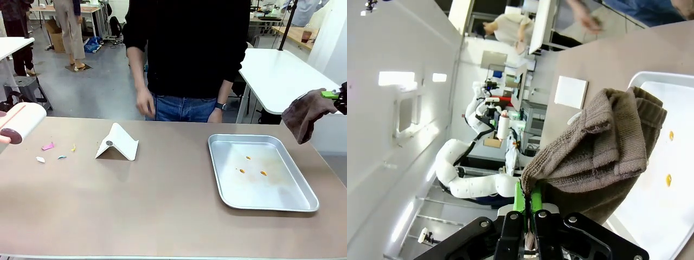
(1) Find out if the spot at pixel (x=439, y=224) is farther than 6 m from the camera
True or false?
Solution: false
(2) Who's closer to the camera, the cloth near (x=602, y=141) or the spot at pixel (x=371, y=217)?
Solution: the cloth near (x=602, y=141)
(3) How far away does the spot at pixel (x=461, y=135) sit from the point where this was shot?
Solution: approximately 5.91 m
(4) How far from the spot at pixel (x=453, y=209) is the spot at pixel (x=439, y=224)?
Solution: approximately 0.56 m
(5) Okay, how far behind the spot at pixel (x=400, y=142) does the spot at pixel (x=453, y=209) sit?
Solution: approximately 1.09 m
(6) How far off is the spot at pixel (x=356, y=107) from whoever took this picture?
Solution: approximately 1.55 m
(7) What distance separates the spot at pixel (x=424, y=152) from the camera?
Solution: approximately 3.96 m
